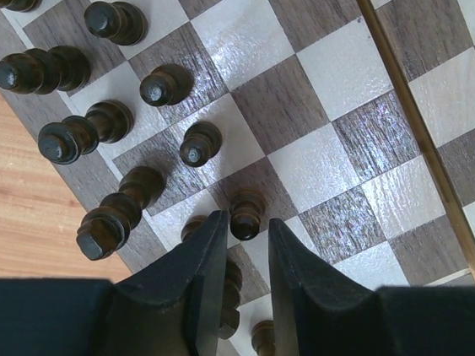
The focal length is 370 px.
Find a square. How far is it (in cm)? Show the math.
Pixel: (337, 69)
Opposite edges: (329, 35), (364, 103)
Size in pixels = sqrt((364 - 329)**2 + (103 - 35)**2) = 76 px
True size ~ 3.0 cm
Depth = focal length * true size / size in pixels = 370 * 3.0 / 76 = 14.6 cm
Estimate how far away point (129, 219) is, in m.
0.125
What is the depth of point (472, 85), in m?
0.143
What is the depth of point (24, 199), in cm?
19.3
